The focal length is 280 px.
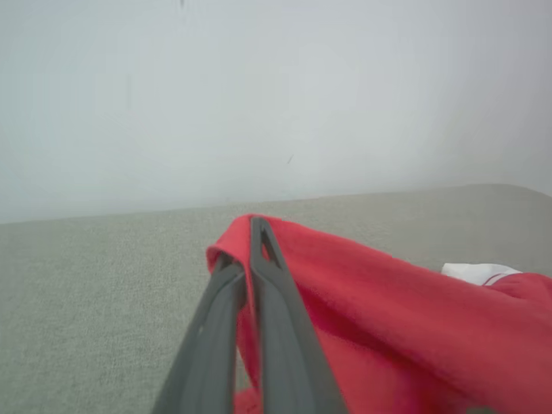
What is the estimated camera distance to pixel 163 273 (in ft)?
0.789

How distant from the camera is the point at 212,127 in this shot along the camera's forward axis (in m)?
0.463

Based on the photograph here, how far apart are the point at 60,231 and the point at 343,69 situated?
49.0cm

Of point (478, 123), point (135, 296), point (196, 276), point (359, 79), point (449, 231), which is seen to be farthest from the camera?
point (478, 123)

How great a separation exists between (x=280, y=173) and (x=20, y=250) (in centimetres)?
41.3

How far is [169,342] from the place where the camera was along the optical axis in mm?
183

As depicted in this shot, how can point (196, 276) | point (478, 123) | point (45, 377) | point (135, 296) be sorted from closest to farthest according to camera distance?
1. point (45, 377)
2. point (135, 296)
3. point (196, 276)
4. point (478, 123)

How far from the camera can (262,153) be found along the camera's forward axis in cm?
51.3

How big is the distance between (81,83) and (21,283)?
0.298 metres

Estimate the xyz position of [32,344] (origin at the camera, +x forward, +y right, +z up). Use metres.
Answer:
(0.166, -0.168, -0.095)

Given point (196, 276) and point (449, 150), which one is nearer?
point (196, 276)

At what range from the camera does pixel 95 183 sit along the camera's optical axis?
43.4 centimetres

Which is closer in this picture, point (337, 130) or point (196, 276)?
point (196, 276)

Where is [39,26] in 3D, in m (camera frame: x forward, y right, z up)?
(0.326, -0.308, 0.238)

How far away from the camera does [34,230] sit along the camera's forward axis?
0.282m

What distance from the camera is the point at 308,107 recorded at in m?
0.504

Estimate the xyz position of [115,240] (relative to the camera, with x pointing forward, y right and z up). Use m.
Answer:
(0.278, -0.171, -0.035)

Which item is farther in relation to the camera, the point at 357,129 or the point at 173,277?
the point at 357,129

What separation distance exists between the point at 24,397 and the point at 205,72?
0.430m

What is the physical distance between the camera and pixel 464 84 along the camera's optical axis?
58.8 centimetres

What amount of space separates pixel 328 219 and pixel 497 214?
276mm

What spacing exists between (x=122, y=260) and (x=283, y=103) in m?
0.366

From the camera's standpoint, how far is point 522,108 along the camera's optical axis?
66.4 cm
